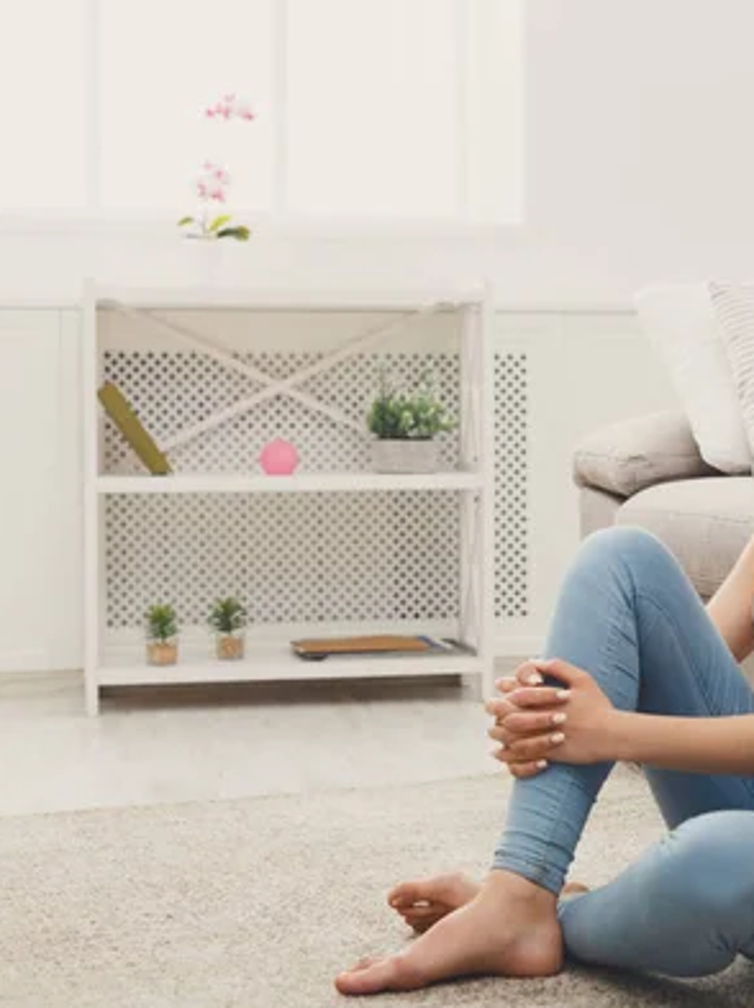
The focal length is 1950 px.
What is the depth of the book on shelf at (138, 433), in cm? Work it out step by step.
Endpoints: (100, 384), (164, 475)
True size ≈ 23.1 cm
Apparent size = sqrt((164 - 100)^2 + (475 - 384)^2) = 111 px
Depth = focal length * true size / apparent size = 1950 * 23.1 / 111 = 405.8 cm
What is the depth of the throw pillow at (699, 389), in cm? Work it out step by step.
Endpoints: (666, 283), (721, 471)
True size ≈ 35.4 cm
Apparent size = sqrt((721 - 666)^2 + (471 - 283)^2) = 196 px
Depth = focal length * true size / apparent size = 1950 * 35.4 / 196 = 352.2 cm
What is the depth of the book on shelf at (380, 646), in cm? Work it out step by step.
Endpoints: (292, 651), (462, 643)
True size ≈ 36.5 cm
Apparent size = sqrt((462 - 292)^2 + (651 - 643)^2) = 170 px
Depth = focal length * true size / apparent size = 1950 * 36.5 / 170 = 418.7 cm
